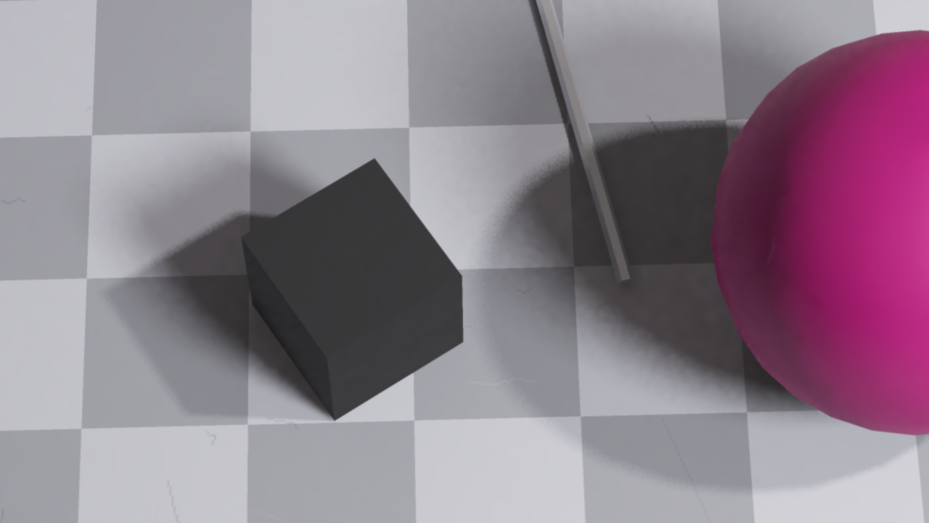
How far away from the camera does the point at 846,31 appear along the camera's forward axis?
1.969 feet

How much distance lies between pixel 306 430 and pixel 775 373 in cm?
9.2

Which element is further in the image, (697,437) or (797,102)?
(697,437)

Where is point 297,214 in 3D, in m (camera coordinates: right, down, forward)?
(-0.031, -0.009, 0.549)

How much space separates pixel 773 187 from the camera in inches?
20.33

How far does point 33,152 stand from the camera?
0.59 metres

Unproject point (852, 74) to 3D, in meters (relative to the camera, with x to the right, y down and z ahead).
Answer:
(0.068, -0.033, 0.519)

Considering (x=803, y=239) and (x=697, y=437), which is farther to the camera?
(x=697, y=437)

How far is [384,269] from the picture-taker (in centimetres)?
54.4

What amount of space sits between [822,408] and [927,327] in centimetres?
3.5

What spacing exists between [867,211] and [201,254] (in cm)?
14.2

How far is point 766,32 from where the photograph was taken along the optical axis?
60.0cm

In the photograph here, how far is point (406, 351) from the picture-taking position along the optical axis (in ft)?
1.83

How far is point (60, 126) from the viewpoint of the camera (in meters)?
0.59

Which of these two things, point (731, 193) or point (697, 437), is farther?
point (697, 437)

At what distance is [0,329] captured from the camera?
0.57 metres

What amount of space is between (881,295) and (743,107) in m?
0.10

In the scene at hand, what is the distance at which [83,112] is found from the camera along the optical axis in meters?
0.59

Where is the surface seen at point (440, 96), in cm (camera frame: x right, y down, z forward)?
(-0.5, -3.3, 59.4)

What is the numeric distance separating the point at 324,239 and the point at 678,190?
0.08 metres

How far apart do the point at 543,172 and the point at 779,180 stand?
8.1 cm
